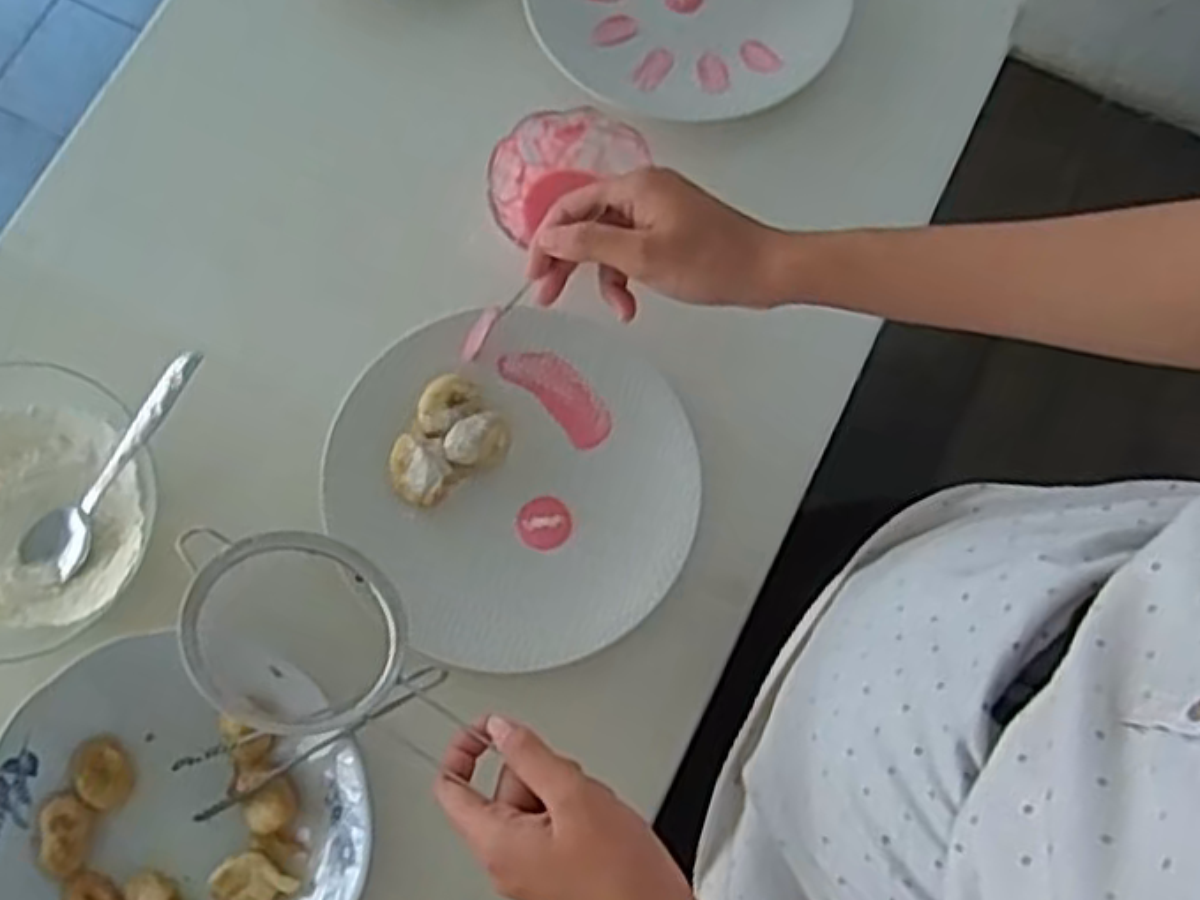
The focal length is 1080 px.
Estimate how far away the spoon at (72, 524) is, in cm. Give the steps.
Opposite edges: (202, 353), (29, 568)
Physical span parallel to the image plane ≈ 14.9 cm
Span in pixels = √((202 - 29)² + (568 - 353)²) = 276 px
Depth = focal length × physical span / span in pixels = 1080 × 14.9 / 276 = 58.3 cm
